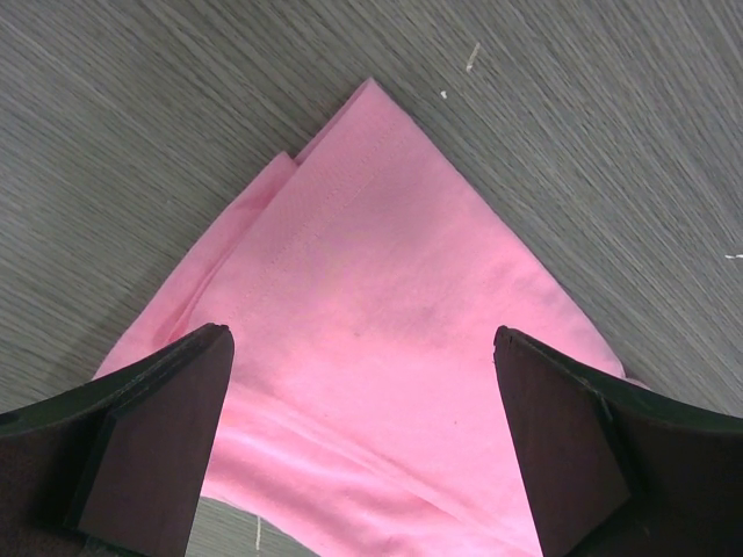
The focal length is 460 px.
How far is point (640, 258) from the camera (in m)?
0.23
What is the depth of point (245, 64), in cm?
16.0
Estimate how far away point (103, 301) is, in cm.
17.7
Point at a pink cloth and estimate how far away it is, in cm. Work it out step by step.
Location: (362, 277)
Edge pixels: (239, 507), (526, 250)
Apparent size = √((526 - 239)² + (507 - 250)²) = 385 px
True size ≈ 17.6 cm
Depth = focal length · true size / apparent size = 460 · 17.6 / 385 = 21.0 cm
